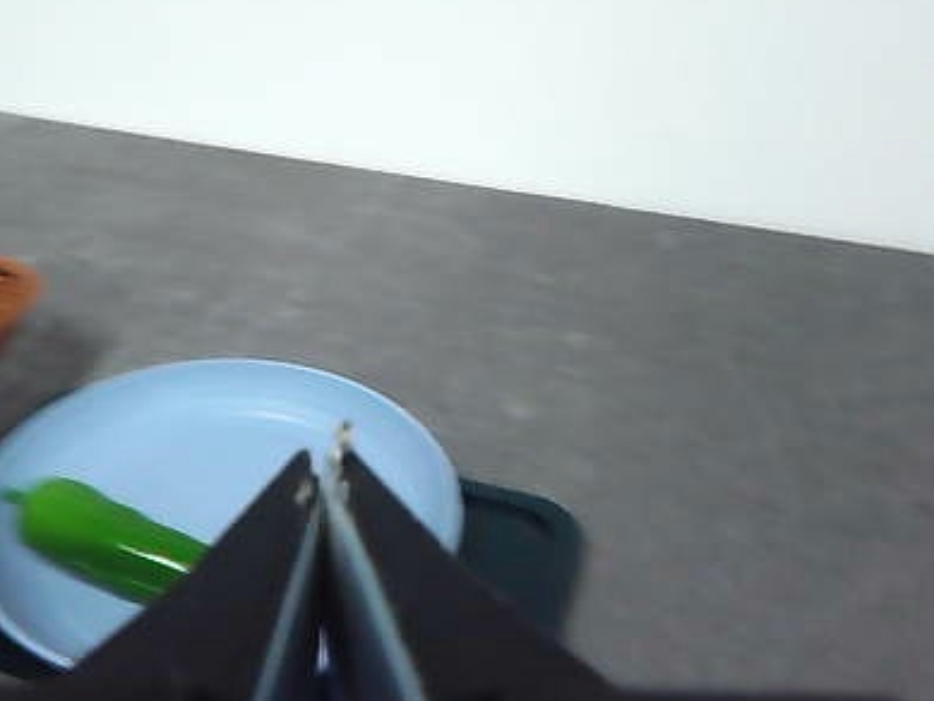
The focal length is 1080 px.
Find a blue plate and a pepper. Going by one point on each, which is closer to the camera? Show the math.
Blue plate: at (186, 440), depth ≈ 50.2 cm
Pepper: at (94, 536), depth ≈ 41.7 cm
Compare the depths: 41.7 < 50.2
Closer: pepper
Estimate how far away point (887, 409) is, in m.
0.552
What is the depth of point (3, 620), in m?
0.383
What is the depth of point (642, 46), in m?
0.709
